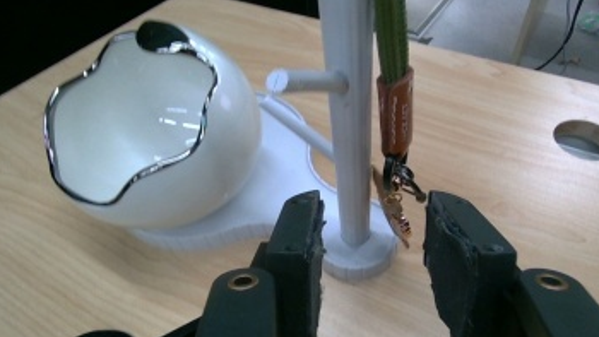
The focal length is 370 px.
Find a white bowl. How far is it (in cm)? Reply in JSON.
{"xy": [153, 118], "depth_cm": 27.7}
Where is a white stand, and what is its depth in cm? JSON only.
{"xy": [360, 240], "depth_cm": 24.1}
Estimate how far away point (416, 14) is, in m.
1.809
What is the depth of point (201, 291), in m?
0.245
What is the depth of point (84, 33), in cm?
73.6
